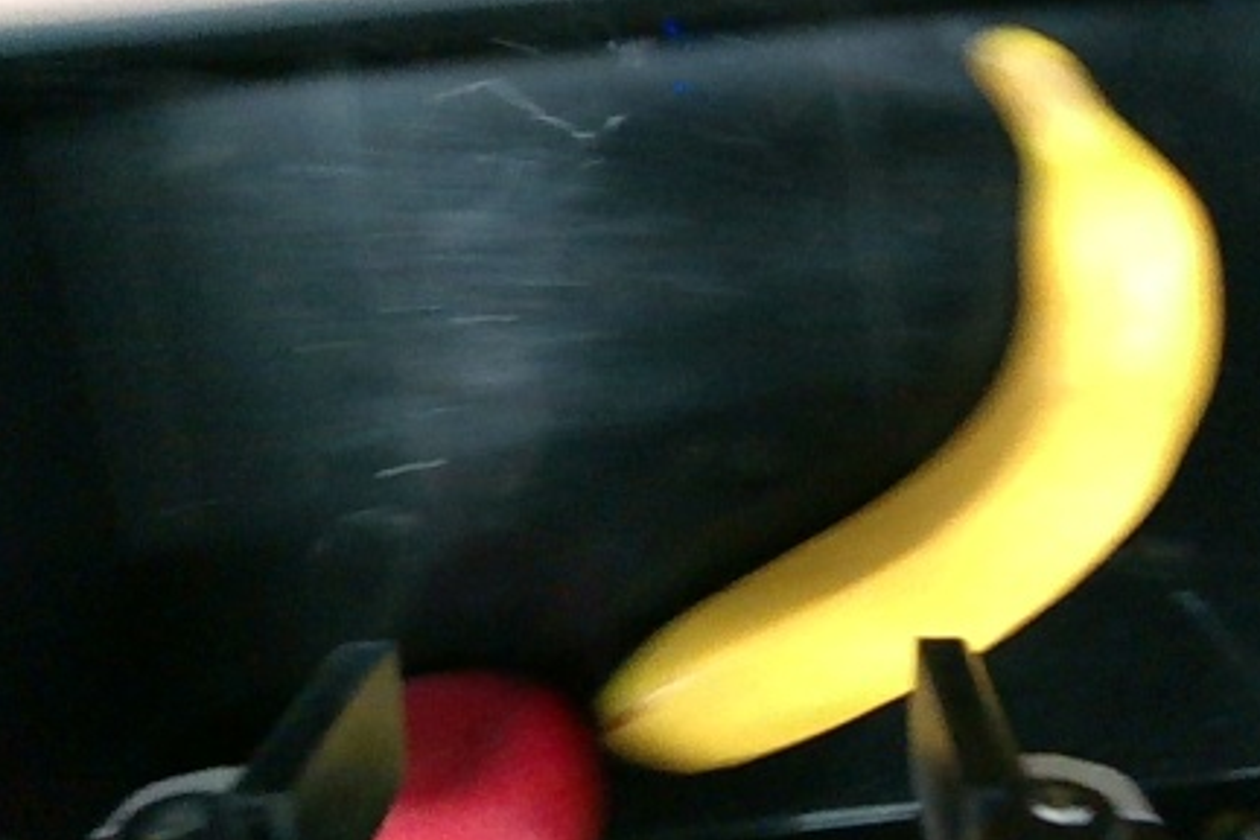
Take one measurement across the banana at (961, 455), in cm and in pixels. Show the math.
Actual size ≈ 15.9 cm
Edge pixels: (798, 742), (1141, 139)
Size in pixels = sqrt((1141 - 798)^2 + (742 - 139)^2) = 694 px
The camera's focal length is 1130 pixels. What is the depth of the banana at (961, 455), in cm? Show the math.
Distance from the camera = focal length * actual size / size in pixels = 1130 * 15.9 / 694 = 25.9 cm
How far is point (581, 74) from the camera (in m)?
0.25
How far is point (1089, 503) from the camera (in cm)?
24.2
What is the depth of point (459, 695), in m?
0.27
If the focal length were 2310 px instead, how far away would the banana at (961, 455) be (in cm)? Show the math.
Distance from the camera = focal length * actual size / size in pixels = 2310 * 15.9 / 694 = 52.9 cm
